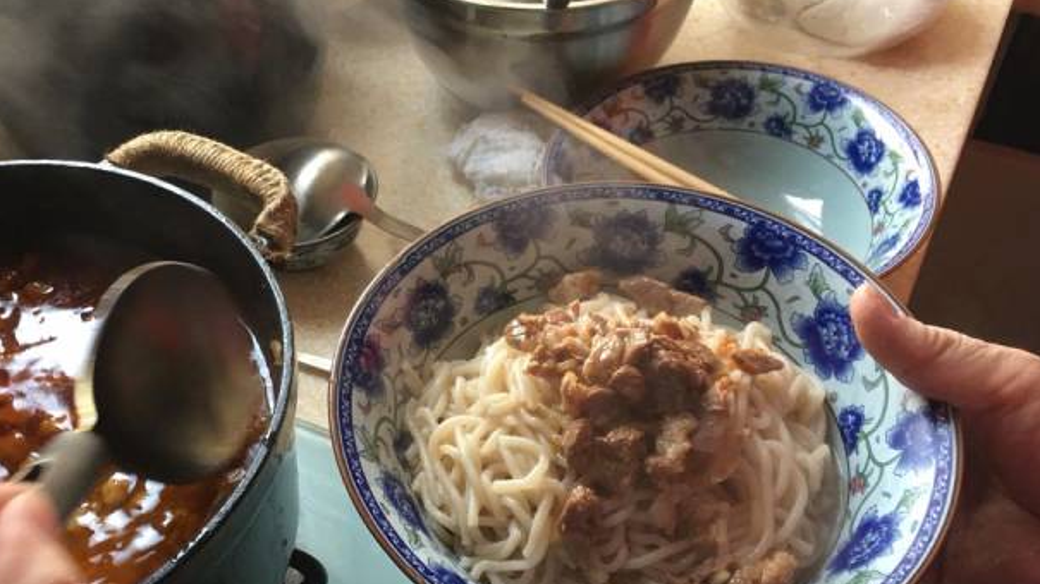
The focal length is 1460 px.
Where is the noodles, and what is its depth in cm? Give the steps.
Location: (657, 486)
Edge pixels: (413, 435), (819, 493)
Span in pixels = √((819 − 413)² + (493 − 435)²) = 410 px
Physical span ≈ 14.0 cm
Depth = focal length × physical span / span in pixels = 1460 × 14.0 / 410 = 49.9 cm
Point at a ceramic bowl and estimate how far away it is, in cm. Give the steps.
Location: (738, 287)
Edge pixels: (356, 308), (954, 498)
Span in pixels = √((954 − 356)² + (498 − 308)²) = 627 px
Physical span ≈ 22.1 cm
Depth = focal length × physical span / span in pixels = 1460 × 22.1 / 627 = 51.5 cm
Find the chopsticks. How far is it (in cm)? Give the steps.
Location: (617, 148)
Edge pixels: (518, 97), (729, 196)
Span in pixels = √((729 − 518)² + (196 − 97)²) = 233 px
Physical span ≈ 9.8 cm
Depth = focal length × physical span / span in pixels = 1460 × 9.8 / 233 = 61.4 cm
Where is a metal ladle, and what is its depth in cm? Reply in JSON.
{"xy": [126, 419], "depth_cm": 43.1}
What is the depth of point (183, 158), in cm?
53.5
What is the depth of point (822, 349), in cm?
52.4
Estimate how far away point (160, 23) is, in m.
0.590
